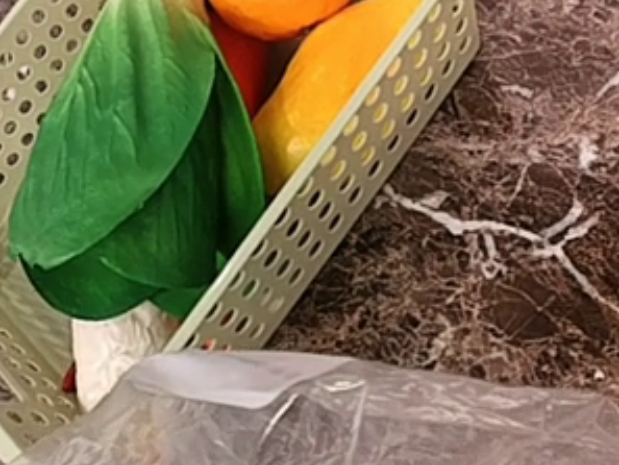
* **closer: the spot at pixel (x=607, y=311) or the spot at pixel (x=447, y=140):** The spot at pixel (x=607, y=311).
* **measured depth of the spot at pixel (x=613, y=163):** 0.30 m.
* **lens-to-spot at pixel (x=520, y=247) distance:** 0.31 m.
* **the spot at pixel (x=146, y=343) camera distance:** 0.30 m.
* **camera-to-spot at pixel (x=80, y=290) distance:** 0.29 m.
* **camera range to the spot at pixel (x=515, y=205):** 0.31 m.
* **straight-line distance the spot at pixel (x=607, y=311) to the spot at pixel (x=520, y=247):** 0.05 m.
